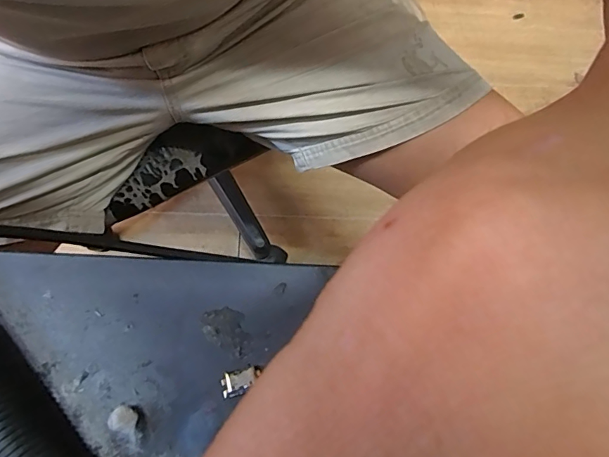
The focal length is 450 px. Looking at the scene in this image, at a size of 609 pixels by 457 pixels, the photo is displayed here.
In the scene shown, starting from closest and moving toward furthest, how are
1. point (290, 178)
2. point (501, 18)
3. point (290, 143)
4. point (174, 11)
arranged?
point (174, 11), point (290, 143), point (290, 178), point (501, 18)

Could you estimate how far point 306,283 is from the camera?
0.460 ft

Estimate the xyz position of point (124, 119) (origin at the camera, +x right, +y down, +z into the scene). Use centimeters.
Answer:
(-17.0, -10.2, 42.6)

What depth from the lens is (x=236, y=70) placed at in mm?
415

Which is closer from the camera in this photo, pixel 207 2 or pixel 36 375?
pixel 36 375

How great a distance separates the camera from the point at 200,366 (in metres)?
0.13

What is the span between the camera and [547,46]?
120.6cm

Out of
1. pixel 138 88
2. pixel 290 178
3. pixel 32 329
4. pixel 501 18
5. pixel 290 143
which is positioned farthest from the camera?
pixel 501 18

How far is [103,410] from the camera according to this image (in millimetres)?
126

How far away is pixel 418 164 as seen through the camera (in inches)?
17.28

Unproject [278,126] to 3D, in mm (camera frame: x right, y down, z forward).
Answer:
(-26, -101, 448)

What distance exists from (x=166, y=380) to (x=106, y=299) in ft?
0.10

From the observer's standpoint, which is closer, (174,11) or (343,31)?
(174,11)

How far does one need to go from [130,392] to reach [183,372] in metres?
0.01

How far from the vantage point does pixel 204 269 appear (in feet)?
0.47

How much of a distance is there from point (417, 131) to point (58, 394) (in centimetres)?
37.0

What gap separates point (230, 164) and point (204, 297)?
0.43m

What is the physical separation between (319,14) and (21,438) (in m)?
0.40

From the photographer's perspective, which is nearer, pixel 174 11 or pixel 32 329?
pixel 32 329

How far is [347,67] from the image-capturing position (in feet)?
1.36

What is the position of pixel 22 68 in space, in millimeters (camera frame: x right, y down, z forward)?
(-239, -136, 384)

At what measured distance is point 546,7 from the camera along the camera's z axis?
1238 millimetres

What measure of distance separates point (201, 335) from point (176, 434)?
27 millimetres
